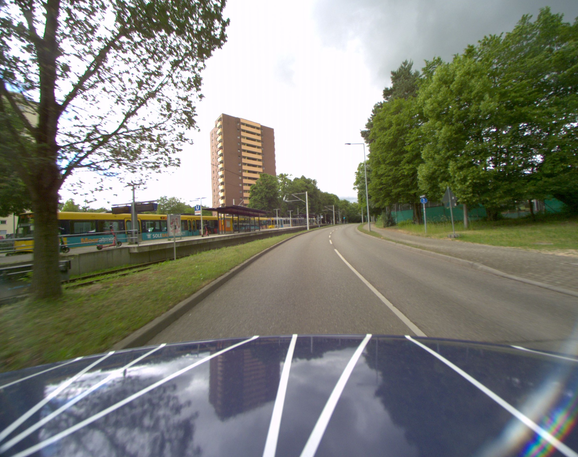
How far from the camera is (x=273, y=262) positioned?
30.4 feet

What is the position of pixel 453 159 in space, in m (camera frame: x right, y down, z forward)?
(11.00, -4.62, 14.20)

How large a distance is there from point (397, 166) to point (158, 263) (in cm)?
2202

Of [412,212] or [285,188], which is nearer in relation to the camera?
[412,212]

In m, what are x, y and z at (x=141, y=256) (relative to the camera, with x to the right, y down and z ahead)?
(-8.81, 1.67, 13.48)

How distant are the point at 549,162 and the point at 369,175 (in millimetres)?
16453

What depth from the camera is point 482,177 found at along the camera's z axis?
1292 centimetres

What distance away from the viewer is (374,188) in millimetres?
24347

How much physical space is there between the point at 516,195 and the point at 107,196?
20.3m

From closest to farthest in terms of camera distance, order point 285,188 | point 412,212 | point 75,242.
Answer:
point 75,242
point 412,212
point 285,188

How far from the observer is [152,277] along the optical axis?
22.0ft

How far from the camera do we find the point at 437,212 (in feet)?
83.1

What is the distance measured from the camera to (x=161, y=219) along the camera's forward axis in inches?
877

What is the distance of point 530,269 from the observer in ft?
19.2

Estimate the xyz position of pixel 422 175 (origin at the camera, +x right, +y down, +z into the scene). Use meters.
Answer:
(9.76, -3.83, 15.59)

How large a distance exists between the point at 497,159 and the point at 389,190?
8.72 m

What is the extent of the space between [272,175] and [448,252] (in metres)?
68.7

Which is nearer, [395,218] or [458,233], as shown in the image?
[458,233]

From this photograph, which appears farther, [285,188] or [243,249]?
[285,188]

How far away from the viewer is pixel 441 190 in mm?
15903

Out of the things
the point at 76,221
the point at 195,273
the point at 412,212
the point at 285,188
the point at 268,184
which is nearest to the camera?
the point at 195,273

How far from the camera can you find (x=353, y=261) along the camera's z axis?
844 cm

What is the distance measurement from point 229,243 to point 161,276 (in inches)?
629
